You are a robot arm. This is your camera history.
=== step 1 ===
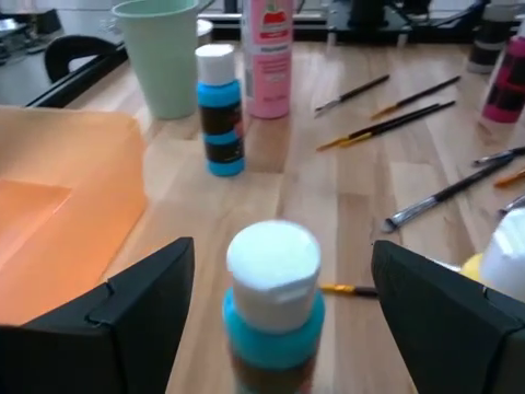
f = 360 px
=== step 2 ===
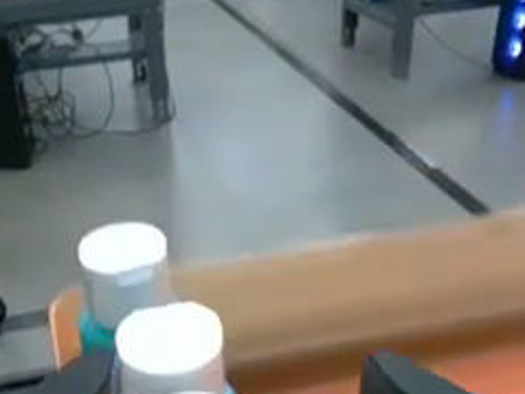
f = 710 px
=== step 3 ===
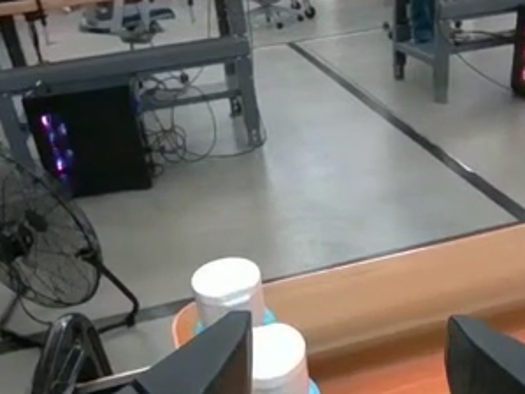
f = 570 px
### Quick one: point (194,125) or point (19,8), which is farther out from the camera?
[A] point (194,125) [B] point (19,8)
[A]

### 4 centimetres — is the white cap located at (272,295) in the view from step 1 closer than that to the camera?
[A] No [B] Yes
[A]

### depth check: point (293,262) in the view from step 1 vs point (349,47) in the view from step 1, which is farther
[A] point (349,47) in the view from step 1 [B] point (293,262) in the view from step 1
[A]

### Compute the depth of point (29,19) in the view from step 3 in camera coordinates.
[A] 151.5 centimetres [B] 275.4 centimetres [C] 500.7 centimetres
[B]

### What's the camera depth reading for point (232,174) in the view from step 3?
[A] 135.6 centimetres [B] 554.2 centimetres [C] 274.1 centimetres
[C]

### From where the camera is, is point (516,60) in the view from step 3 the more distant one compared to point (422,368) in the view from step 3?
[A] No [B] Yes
[B]

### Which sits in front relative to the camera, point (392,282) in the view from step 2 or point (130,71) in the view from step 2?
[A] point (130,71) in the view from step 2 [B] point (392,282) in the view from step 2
[B]

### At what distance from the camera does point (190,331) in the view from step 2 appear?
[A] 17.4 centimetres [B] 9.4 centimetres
[A]

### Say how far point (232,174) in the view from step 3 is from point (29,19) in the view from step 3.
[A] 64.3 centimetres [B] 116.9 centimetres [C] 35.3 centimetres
[B]

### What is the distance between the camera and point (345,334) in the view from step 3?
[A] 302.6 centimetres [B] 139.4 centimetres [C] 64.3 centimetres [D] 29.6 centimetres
[D]

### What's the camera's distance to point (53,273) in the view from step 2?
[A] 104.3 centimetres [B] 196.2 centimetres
[B]

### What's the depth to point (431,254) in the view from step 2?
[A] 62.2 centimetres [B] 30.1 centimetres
[B]

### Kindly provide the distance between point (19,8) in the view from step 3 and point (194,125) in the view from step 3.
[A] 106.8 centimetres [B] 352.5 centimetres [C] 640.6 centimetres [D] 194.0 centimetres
[A]

